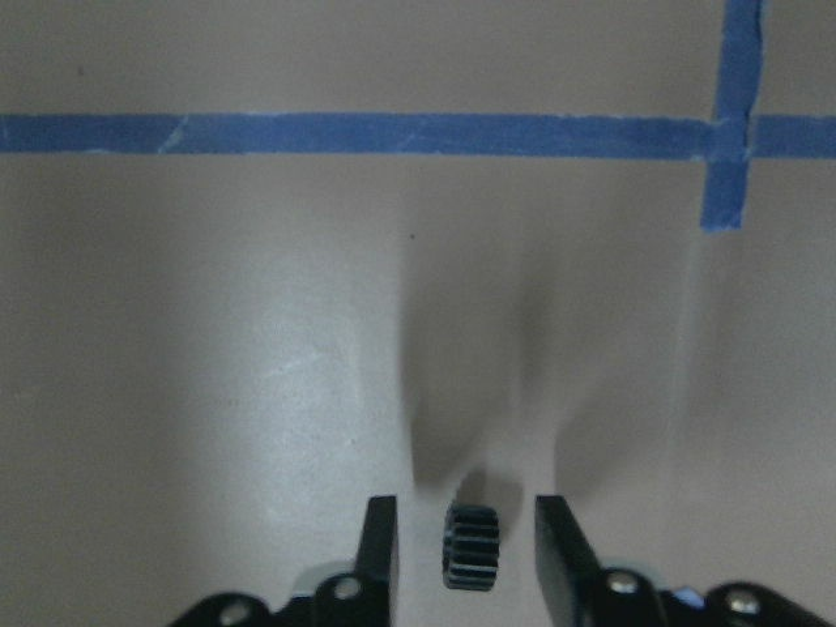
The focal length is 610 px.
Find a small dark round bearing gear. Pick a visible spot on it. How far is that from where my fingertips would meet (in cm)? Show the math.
Where the fingertips would meet: at (465, 532), depth ≈ 16.0 cm
Small dark round bearing gear: at (472, 525), depth ≈ 16.6 cm
Forward = object depth − fingertip depth = 16.6 − 16.0 = 0.6 cm
Right of the fingertips ≈ 0.2 cm
Down from the fingertips ≈ 0.0 cm
Distance = √(forward² + right² + down²) = √(0.6² + 0.2² + 0.0²) = 0.6 cm
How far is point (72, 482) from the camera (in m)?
0.185
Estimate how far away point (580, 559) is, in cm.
12.3
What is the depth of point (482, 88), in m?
0.150
